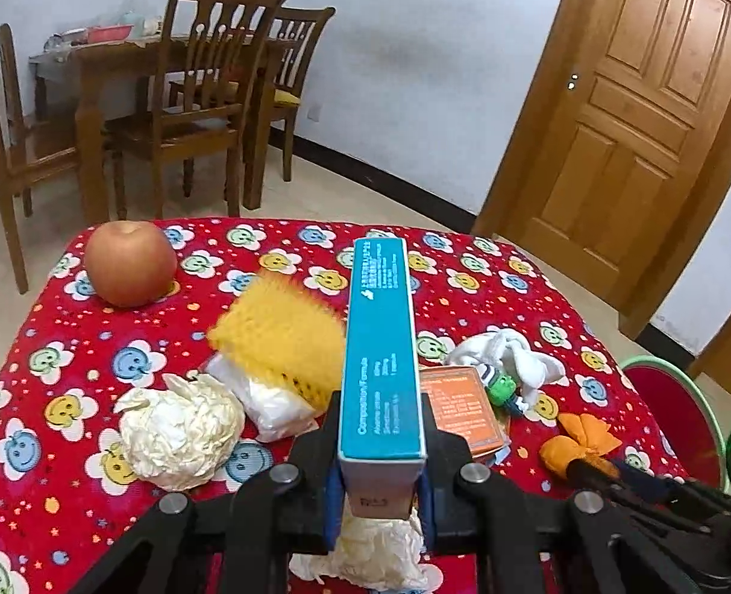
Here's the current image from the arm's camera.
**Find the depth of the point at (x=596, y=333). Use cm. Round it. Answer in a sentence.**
It's 141cm away.

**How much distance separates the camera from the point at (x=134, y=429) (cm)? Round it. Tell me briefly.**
Roughly 14cm from the viewpoint.

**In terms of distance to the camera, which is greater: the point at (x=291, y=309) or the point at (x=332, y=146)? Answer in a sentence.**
The point at (x=332, y=146) is the farther one.

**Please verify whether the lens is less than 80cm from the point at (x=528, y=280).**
yes

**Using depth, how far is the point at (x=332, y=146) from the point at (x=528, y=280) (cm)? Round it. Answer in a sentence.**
It comes to 186cm.

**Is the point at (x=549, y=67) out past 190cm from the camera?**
no

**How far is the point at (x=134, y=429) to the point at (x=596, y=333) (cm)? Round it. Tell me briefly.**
Looks like 171cm.

